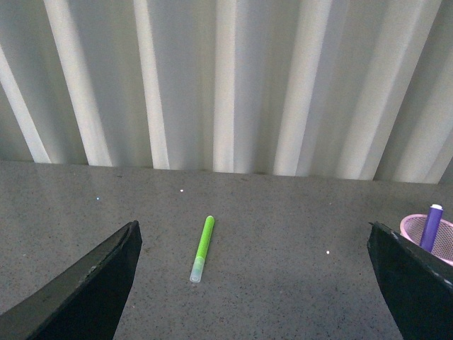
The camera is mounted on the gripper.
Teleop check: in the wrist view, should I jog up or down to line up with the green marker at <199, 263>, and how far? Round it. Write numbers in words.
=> Twenty-six centimetres down
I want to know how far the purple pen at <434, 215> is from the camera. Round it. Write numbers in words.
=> Forty centimetres
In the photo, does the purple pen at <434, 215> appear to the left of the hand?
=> Nope
